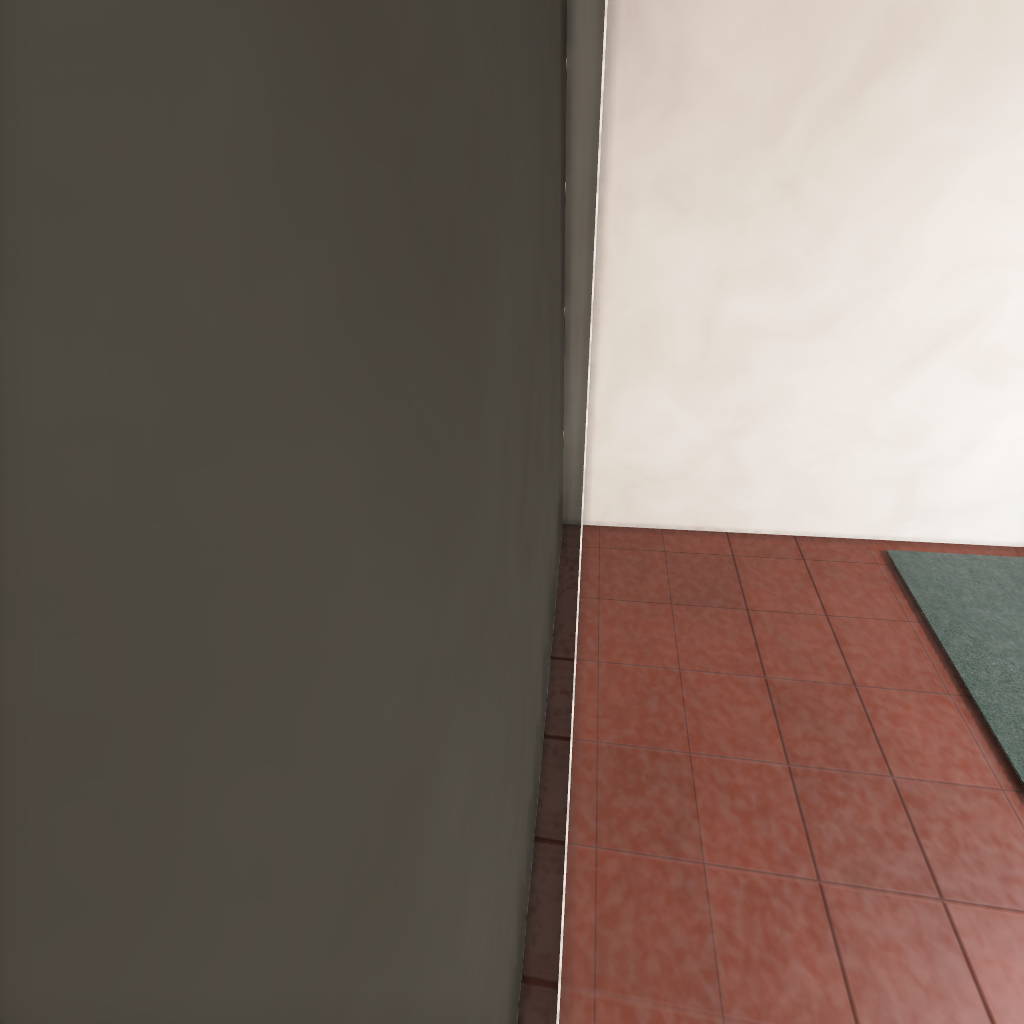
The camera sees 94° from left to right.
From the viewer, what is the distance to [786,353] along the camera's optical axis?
200.1 cm

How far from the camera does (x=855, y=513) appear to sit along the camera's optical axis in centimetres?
250.6

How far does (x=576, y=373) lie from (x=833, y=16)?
1302 millimetres

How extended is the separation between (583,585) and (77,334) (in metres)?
2.482

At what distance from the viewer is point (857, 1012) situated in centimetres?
133.3

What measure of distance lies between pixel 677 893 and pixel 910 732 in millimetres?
1142

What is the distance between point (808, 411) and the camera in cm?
216.1

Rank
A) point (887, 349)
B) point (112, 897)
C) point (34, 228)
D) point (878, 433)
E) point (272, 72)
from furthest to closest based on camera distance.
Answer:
point (878, 433), point (887, 349), point (272, 72), point (112, 897), point (34, 228)

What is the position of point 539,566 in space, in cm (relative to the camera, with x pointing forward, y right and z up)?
(139.2, 8.1, -16.0)

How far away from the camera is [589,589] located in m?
2.486

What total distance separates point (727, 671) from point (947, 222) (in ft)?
6.077

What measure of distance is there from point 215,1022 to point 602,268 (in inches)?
83.25

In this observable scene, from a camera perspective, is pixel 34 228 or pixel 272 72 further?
pixel 272 72

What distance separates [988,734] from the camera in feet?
6.041

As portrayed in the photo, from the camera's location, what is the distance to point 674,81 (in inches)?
58.63

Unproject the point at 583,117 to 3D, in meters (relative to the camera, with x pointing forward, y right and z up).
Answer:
(1.579, 0.239, 1.317)

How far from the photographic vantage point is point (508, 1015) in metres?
1.131

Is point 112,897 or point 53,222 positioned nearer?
point 53,222

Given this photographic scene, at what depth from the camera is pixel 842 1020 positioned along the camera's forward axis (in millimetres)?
1324

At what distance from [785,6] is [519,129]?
1340 millimetres

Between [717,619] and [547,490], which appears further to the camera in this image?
[717,619]

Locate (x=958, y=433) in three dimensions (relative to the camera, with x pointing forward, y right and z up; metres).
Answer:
(2.131, 2.012, 0.354)

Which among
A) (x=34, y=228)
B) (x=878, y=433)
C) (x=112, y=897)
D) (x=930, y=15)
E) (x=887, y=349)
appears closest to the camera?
(x=34, y=228)
